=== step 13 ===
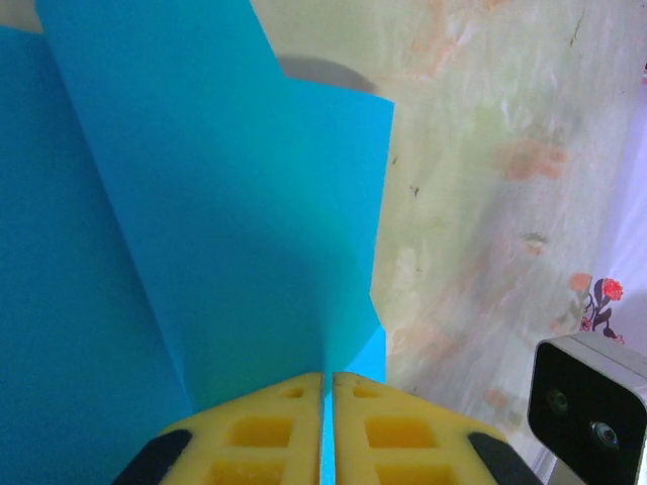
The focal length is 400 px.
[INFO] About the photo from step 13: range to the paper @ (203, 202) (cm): 6.3
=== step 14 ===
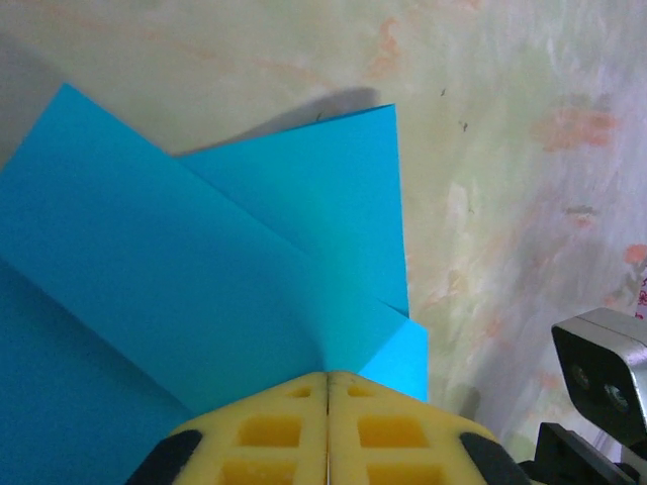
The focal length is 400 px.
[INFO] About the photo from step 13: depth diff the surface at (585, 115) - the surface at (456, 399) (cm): 9.2
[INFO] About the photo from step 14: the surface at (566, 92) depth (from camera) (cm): 18.2
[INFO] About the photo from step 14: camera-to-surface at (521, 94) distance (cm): 14.7
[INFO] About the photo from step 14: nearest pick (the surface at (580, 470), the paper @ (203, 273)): paper @ (203, 273)
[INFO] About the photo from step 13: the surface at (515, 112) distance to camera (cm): 17.5
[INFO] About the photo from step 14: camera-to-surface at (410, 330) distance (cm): 11.0
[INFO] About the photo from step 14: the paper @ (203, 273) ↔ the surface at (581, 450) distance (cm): 19.1
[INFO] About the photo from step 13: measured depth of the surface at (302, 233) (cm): 7.9
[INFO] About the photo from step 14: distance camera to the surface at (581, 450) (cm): 17.3
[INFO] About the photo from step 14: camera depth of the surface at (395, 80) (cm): 9.6
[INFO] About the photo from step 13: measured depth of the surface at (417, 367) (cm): 15.2
